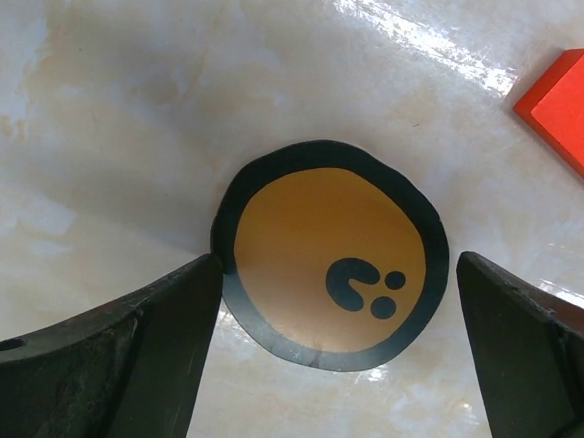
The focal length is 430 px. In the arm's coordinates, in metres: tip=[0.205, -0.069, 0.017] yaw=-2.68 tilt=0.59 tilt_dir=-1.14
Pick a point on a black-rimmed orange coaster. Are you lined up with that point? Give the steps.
Black-rimmed orange coaster: at (330, 240)
Where the gripper would land: (338, 254)
Error right in the image ≈ -0.003 m
Error up in the image ≈ 0.005 m
Image right, in the arm's axes = (cos(yaw), sin(yaw)) = (cos(-2.68), sin(-2.68)) = (-0.895, -0.445)
Image up, in the arm's axes = (-sin(yaw), cos(yaw)) = (0.445, -0.895)
Move = error right · image right + error up · image up = -0.003 · (-0.895, -0.445) + 0.005 · (0.445, -0.895) = (0.005, -0.003) m
Target = tip + move = (0.205, -0.069) + (0.005, -0.003) = (0.210, -0.072) m
Length of the move = √(0.005² + (-0.003)²) = 0.006 m
Lined up (within 0.02 m)? 0.006 < 0.02, so yes
